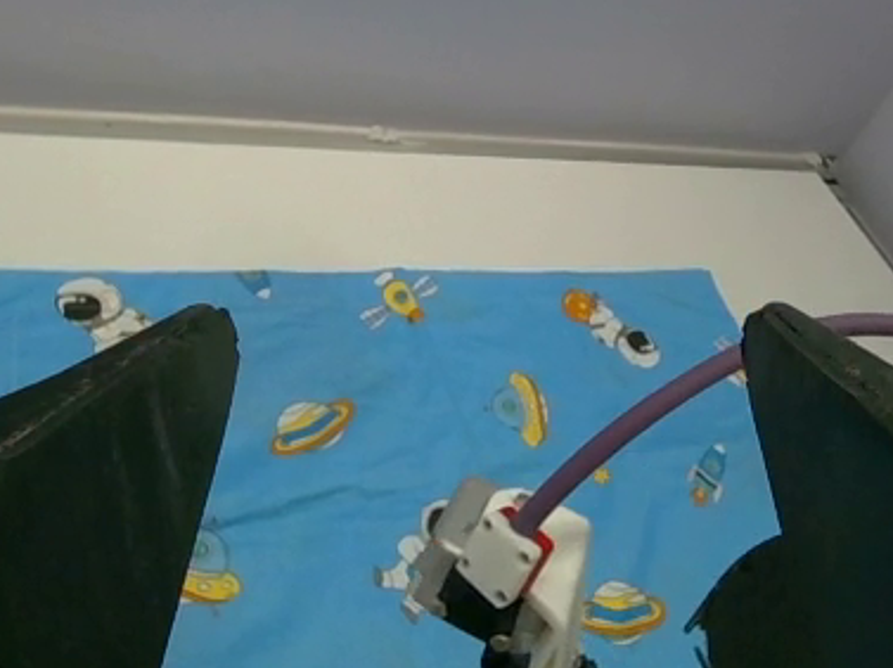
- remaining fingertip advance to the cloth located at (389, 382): 20.3 centimetres
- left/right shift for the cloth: left: 7.8 centimetres
